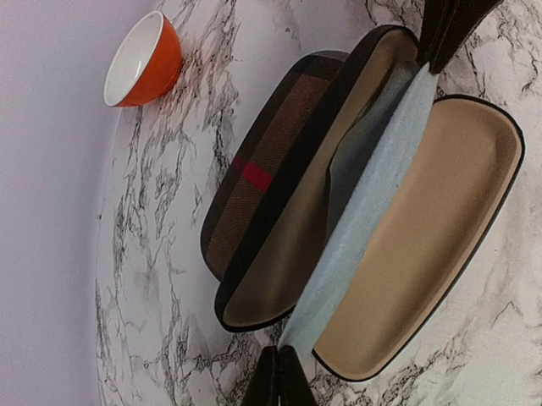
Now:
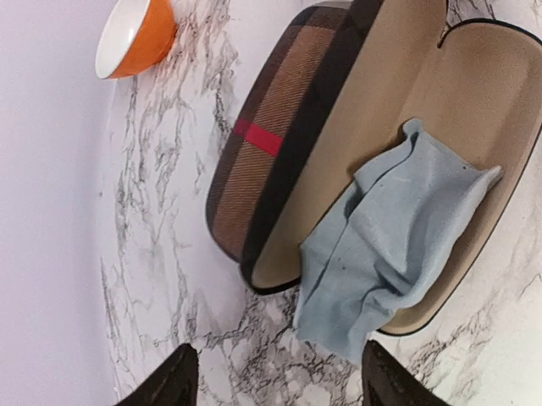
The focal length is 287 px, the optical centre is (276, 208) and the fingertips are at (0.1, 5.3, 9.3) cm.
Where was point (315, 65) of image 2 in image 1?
[308, 113]
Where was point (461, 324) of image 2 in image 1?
[438, 349]
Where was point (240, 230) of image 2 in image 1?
[229, 257]
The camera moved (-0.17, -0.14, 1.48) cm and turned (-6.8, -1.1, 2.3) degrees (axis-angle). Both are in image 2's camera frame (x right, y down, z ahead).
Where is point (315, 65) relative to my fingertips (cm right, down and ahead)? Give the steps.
In image 1: (308, 113)
Lens distortion: too large to triangulate
Estimated depth ≈ 12.1 cm
Right of the camera ≈ 1.8 cm
Down from the camera ≈ -6.7 cm
From the fingertips = (right, down, depth) − fingertips = (1.8, -6.7, 12.1) − (0.1, 5.3, 9.3) = (1.7, -12.0, 2.8) cm
Between the fingers? no
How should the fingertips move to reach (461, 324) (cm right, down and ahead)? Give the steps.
In image 1: (438, 349)
Lens distortion: too large to triangulate
Estimated depth ≈ 11.8 cm
Right of the camera ≈ 9.6 cm
Down from the camera ≈ 6.0 cm
From the fingertips = (right, down, depth) − fingertips = (9.6, 6.0, 11.8) − (0.1, 5.3, 9.3) = (9.5, 0.7, 2.5) cm
Between the fingers? no
